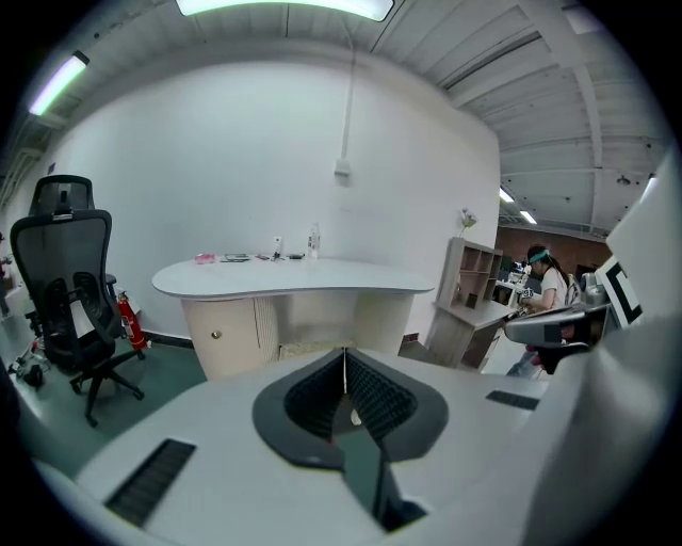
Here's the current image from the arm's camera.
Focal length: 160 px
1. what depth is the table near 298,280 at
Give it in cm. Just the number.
51.0
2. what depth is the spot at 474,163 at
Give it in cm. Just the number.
113.4
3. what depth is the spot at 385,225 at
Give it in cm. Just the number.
103.7
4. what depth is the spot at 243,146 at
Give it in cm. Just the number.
69.8
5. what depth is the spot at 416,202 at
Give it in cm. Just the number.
105.8
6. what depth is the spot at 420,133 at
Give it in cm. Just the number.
93.9
